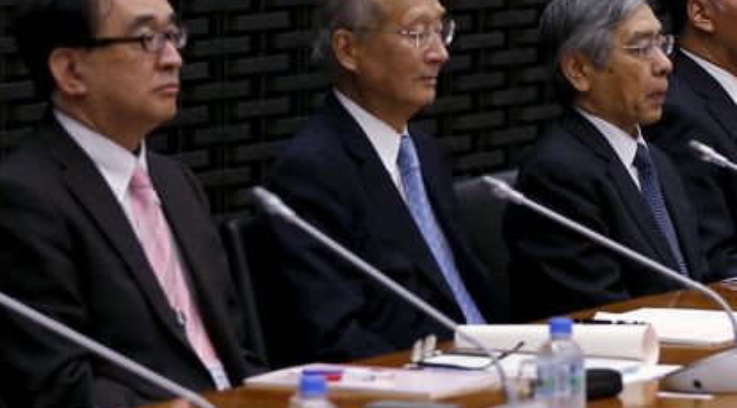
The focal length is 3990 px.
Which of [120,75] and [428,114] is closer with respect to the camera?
[120,75]

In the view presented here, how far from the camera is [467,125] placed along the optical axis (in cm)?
1147

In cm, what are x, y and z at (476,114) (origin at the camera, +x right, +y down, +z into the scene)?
(31, -26, 1155)

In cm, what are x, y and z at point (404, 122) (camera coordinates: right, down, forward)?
(7, -17, 813)

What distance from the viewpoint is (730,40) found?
9.66 m

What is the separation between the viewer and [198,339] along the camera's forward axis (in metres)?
7.18

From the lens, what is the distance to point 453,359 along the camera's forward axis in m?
6.51

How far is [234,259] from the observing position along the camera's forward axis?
7.58 m

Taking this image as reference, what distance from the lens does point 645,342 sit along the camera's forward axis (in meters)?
6.36

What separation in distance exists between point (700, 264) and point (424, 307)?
3.20 m

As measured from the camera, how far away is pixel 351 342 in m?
7.64

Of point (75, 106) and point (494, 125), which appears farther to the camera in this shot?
point (494, 125)

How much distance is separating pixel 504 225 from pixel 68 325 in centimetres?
177

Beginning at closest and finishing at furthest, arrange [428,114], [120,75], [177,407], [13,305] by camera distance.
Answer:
[13,305] → [177,407] → [120,75] → [428,114]

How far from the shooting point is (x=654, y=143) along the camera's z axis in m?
9.38

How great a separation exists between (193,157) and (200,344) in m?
2.87

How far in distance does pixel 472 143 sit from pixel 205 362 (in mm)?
4547

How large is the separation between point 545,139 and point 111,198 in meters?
1.67

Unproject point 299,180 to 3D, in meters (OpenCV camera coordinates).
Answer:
(-0.14, -0.05, 7.89)

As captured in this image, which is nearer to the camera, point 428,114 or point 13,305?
point 13,305

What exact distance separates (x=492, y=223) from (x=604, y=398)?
2618 mm

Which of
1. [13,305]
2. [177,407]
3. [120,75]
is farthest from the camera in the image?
[120,75]

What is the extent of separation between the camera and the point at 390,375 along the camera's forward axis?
623 cm
